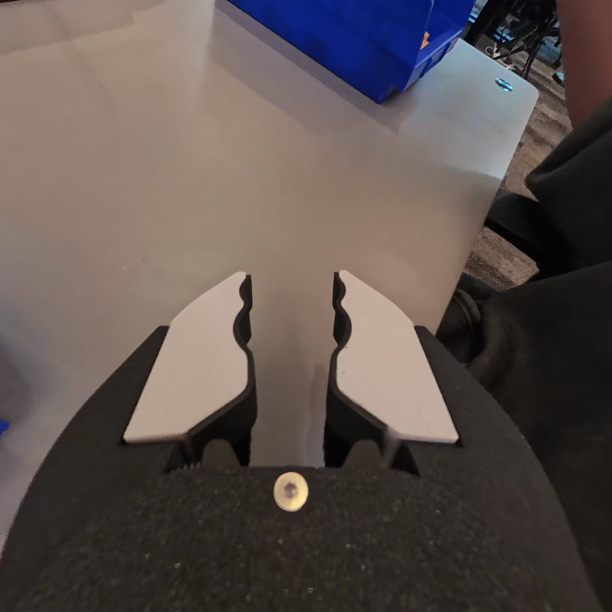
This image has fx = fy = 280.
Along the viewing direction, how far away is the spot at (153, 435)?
6.2 cm
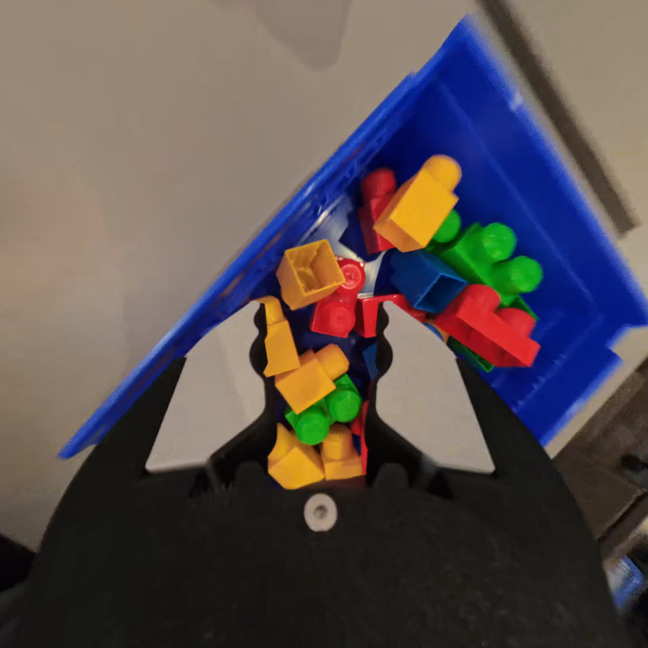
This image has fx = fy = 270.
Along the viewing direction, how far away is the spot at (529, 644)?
3.6 cm
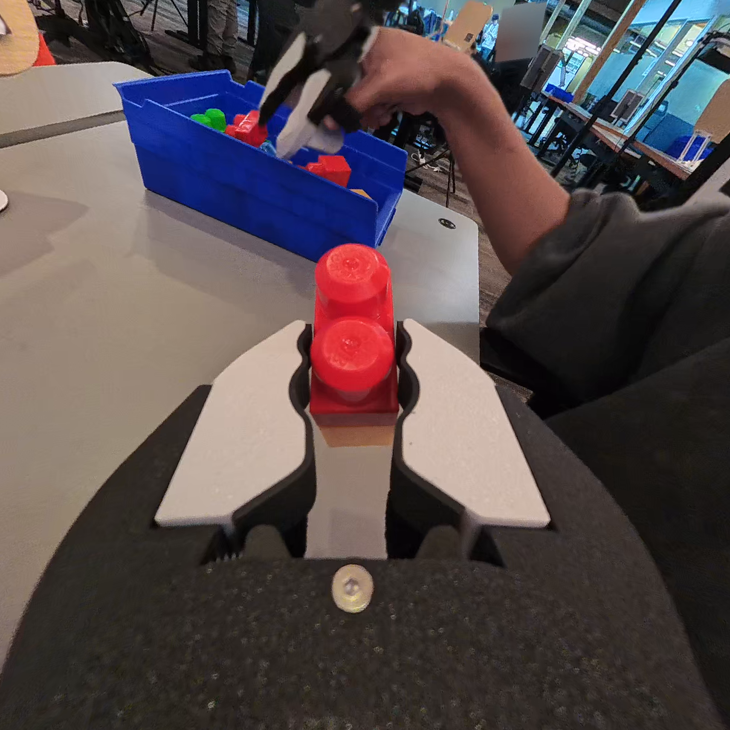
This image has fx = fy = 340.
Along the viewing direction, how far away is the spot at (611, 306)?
36.8 cm
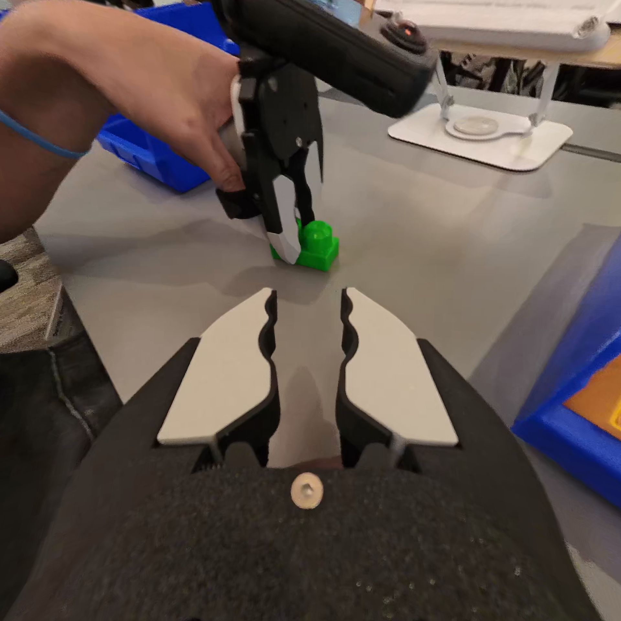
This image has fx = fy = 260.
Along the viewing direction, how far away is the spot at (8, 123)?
17.7 cm
